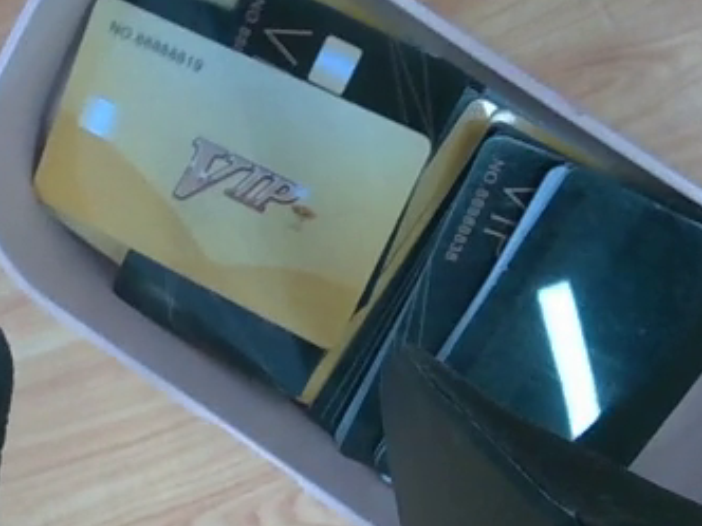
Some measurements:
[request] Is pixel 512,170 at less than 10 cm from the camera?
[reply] No.
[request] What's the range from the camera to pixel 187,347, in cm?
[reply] 22.3 cm.
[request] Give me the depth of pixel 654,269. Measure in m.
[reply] 0.206 m.
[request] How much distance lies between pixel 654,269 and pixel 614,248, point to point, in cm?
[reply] 0.9 cm.
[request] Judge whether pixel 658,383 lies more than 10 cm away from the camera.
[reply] Yes.
